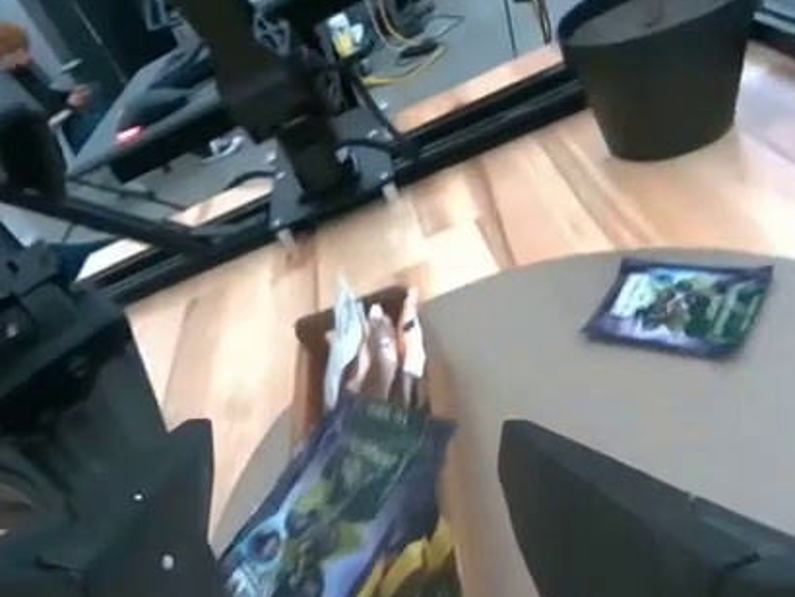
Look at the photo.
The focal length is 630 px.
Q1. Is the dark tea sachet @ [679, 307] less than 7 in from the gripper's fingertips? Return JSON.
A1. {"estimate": false}

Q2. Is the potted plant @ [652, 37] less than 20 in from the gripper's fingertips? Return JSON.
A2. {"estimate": true}

